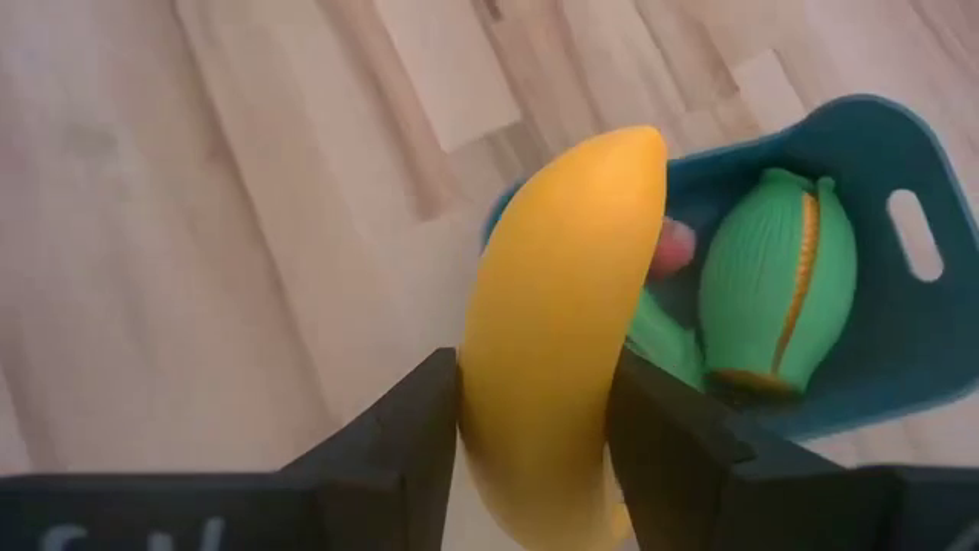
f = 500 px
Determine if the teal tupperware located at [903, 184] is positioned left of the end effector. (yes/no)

no

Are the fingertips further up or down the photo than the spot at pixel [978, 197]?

down

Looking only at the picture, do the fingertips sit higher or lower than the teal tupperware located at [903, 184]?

lower

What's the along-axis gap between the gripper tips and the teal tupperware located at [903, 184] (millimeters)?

83 millimeters

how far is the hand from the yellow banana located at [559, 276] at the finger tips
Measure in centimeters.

3.2 centimeters

